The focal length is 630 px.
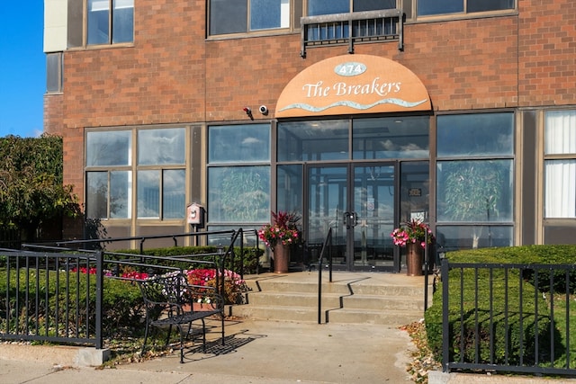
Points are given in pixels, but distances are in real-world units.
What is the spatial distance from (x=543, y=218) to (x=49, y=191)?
1037cm

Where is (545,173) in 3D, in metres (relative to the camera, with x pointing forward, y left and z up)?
(12.04, -4.97, 0.36)

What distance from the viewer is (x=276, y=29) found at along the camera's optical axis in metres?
13.6

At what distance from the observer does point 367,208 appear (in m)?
12.8

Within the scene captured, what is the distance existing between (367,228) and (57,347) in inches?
281

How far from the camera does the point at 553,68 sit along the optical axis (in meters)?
12.0

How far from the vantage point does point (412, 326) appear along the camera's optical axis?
29.6 feet

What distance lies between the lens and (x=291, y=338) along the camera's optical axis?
835cm

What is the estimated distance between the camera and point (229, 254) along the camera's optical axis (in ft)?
39.1

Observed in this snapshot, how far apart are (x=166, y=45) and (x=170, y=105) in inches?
54.8

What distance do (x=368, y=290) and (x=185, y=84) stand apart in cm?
652

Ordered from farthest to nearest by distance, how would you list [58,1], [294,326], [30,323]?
[58,1] > [294,326] > [30,323]

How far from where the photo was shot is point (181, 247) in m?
12.6

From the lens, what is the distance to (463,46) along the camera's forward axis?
40.8ft

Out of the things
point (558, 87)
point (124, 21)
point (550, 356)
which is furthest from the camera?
point (124, 21)

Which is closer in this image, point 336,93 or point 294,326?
point 294,326

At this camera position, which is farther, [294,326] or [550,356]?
[294,326]

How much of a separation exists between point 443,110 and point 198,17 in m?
5.79

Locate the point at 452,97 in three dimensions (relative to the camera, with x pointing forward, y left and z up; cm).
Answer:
(1248, -328, 189)

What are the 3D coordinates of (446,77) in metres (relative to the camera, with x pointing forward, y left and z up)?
(12.53, -3.18, 2.29)

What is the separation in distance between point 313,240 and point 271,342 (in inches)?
203

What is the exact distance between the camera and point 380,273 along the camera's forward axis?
12.3 meters

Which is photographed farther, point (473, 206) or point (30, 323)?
point (473, 206)
